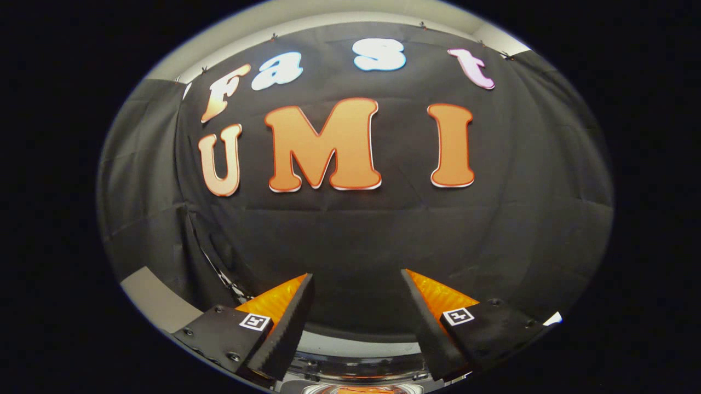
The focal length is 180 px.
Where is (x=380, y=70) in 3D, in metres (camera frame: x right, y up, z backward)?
(0.088, 0.521, -0.443)

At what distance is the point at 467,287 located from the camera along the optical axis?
1.820 feet

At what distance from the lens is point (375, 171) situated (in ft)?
1.674

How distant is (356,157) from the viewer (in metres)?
0.507

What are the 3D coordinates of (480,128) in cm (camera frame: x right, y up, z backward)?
(44.0, 28.8, -45.1)

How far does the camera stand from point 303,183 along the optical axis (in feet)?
1.764

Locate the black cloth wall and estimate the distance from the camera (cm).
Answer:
(356, 235), 55.4 cm

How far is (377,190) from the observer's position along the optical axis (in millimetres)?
521

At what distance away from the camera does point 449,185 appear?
0.497 metres

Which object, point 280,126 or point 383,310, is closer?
point 280,126

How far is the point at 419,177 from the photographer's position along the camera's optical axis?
19.77 inches

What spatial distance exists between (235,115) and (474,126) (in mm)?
908

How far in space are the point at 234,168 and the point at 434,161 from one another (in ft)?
2.316

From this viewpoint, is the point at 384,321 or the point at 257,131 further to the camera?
the point at 384,321

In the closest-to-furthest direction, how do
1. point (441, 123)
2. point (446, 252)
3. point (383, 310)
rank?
point (441, 123) → point (446, 252) → point (383, 310)

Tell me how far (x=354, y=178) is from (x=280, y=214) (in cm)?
28.8

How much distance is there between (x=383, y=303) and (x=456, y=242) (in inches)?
15.85

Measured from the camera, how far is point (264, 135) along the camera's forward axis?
1.691ft

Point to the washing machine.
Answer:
(358, 350)
